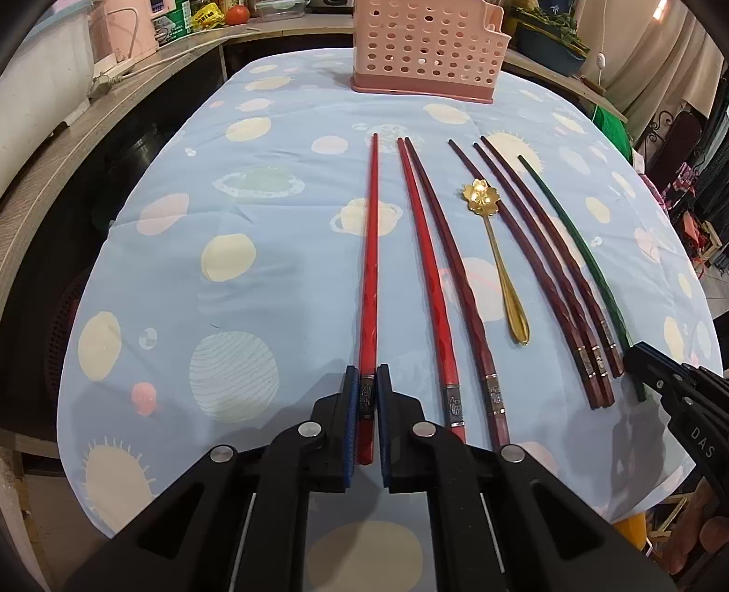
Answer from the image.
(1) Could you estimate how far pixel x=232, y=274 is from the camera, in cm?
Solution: 14.9 centimetres
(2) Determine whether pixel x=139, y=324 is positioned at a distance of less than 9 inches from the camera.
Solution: yes
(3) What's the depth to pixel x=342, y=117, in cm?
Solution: 23.5 centimetres
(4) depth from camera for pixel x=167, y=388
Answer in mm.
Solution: 117 millimetres
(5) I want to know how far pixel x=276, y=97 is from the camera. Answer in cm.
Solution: 26.0 centimetres
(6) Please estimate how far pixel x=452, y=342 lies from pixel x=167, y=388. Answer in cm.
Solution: 14.8 centimetres
